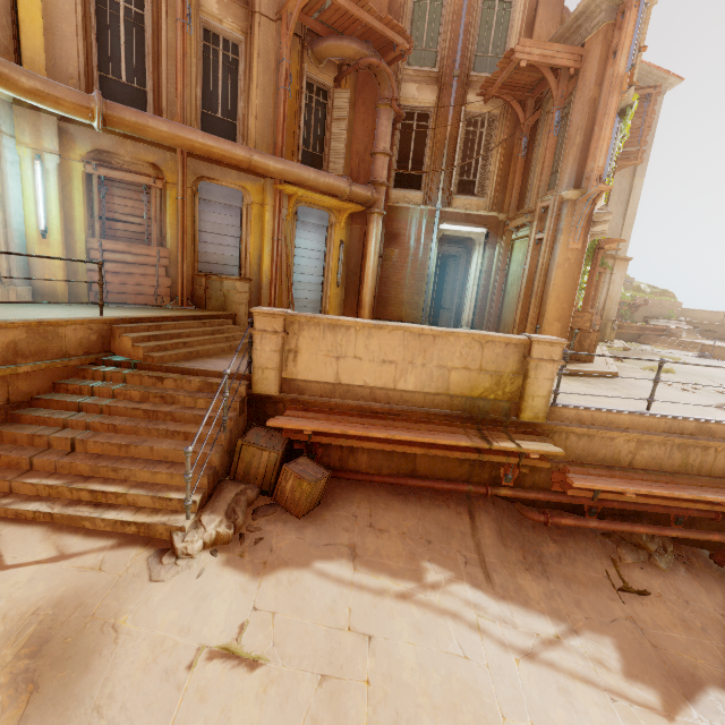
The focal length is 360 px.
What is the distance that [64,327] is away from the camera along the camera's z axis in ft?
19.9

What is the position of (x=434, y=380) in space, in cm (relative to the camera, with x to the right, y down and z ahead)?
(127, 31, 641)

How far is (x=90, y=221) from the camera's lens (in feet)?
27.9

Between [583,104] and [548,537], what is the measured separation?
1047cm

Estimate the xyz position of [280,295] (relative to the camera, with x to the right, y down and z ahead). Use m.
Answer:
(-2.61, -2.14, 11.52)

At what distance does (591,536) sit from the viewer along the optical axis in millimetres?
6453

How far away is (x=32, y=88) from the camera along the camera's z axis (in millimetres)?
6555

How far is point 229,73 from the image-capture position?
32.7 ft

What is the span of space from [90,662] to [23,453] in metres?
3.31

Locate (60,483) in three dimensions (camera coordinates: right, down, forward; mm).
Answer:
(-4018, 1606, 4824)

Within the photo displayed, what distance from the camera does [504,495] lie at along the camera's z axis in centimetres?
652

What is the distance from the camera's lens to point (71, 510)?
458 cm

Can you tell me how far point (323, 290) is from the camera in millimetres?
12930

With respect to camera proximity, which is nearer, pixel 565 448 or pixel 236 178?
pixel 565 448

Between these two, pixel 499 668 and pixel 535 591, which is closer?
pixel 499 668

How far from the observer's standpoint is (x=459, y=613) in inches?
181

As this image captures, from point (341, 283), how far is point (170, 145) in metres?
6.40

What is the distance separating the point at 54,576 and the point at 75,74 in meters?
9.80

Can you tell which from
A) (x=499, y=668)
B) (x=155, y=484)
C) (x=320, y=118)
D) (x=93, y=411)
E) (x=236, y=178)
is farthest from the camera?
(x=320, y=118)

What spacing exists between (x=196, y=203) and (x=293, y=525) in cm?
882

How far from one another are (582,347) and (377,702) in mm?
10734

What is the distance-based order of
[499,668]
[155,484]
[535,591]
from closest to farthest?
[499,668], [155,484], [535,591]

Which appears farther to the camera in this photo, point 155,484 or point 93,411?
point 93,411
